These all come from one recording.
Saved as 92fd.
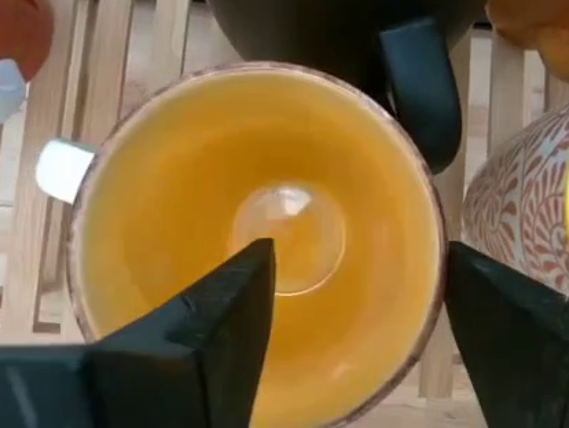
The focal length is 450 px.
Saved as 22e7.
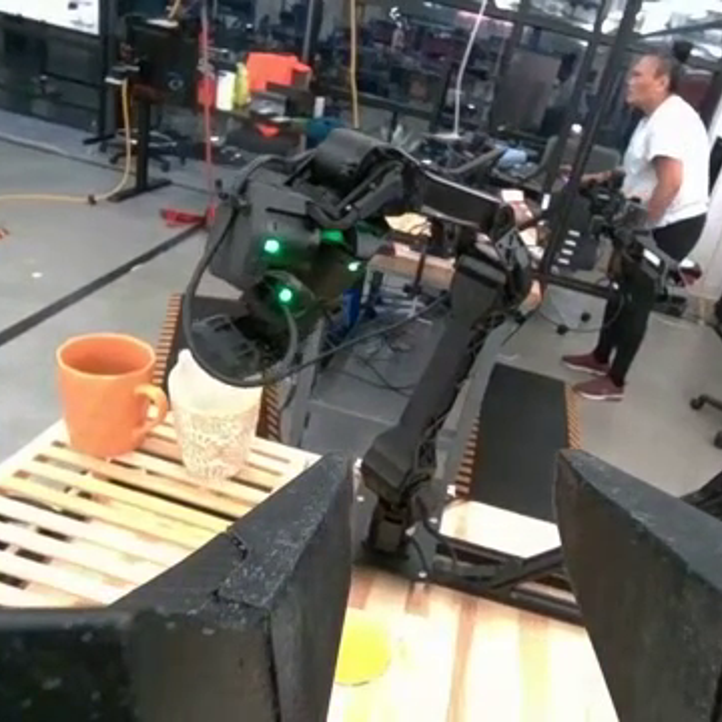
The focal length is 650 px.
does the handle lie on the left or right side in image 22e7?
left

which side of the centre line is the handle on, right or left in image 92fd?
right

